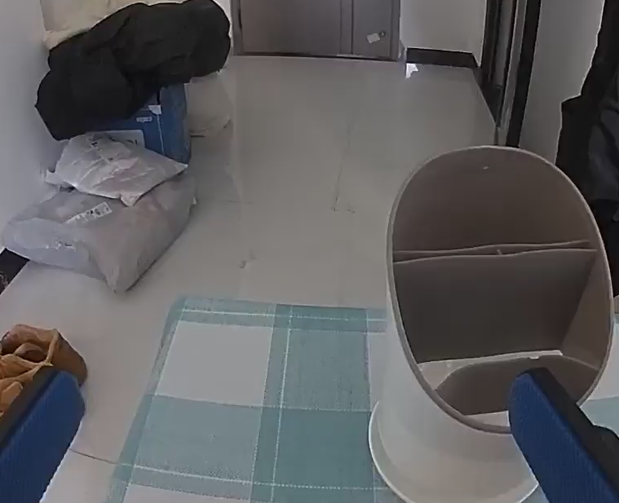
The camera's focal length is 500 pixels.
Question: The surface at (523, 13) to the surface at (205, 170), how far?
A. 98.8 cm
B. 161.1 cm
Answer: A

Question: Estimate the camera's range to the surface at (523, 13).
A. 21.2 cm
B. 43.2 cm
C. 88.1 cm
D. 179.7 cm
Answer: C

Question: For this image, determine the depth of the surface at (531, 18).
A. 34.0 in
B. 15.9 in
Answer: A

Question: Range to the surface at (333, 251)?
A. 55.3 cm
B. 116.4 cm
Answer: B

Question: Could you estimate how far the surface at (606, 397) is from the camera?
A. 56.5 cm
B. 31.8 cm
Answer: B

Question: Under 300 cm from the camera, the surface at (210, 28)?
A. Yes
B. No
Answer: A

